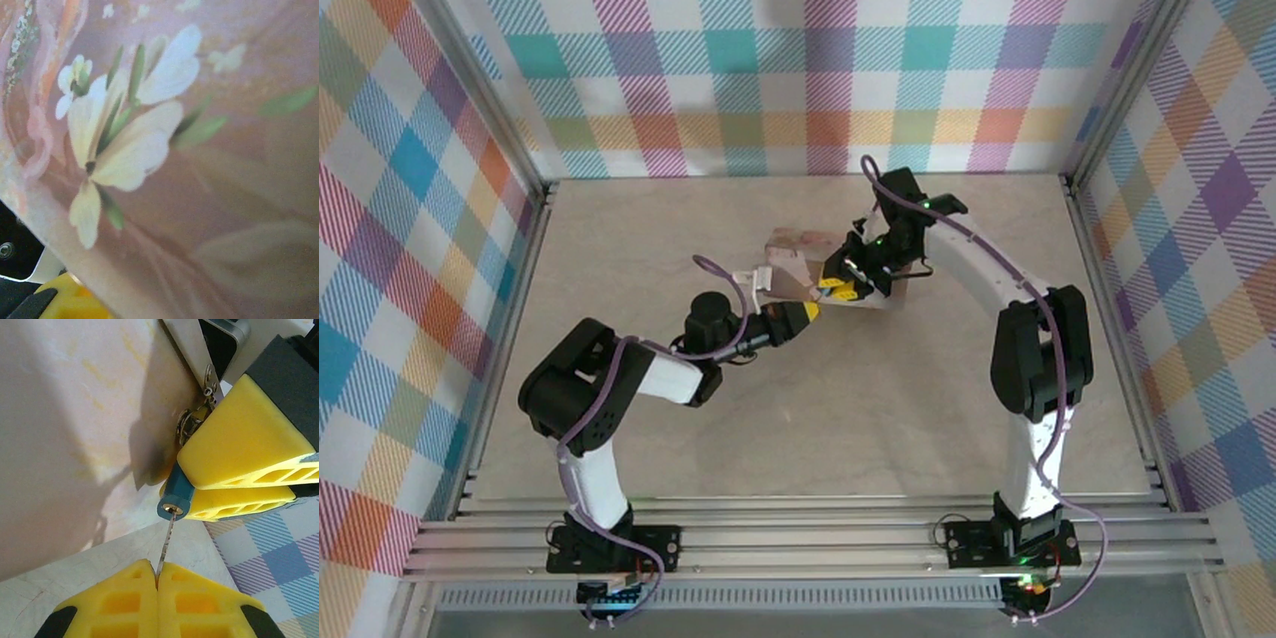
| pixel <39, 245> z-depth | 0.148 m. |
| estimated depth of pixel <8, 237> | 0.137 m. |
| pixel <30, 266> observed depth | 0.144 m. |
